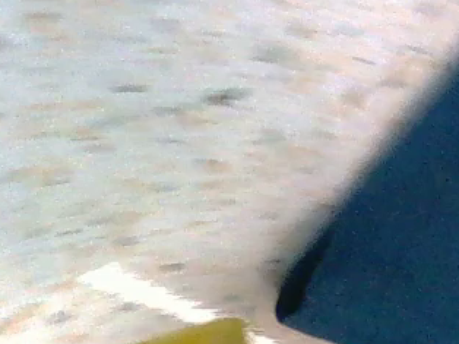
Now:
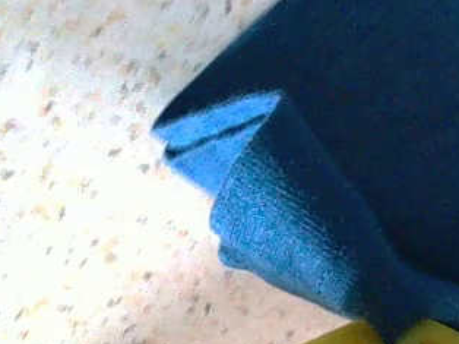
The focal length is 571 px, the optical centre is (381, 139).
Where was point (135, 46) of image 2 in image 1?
out of view
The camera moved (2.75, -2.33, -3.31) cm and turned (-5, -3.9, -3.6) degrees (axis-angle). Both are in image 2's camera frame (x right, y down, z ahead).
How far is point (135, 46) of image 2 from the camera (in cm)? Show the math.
Same point in image 1: out of view, so can't triangulate
Estimated depth: about 12.6 cm
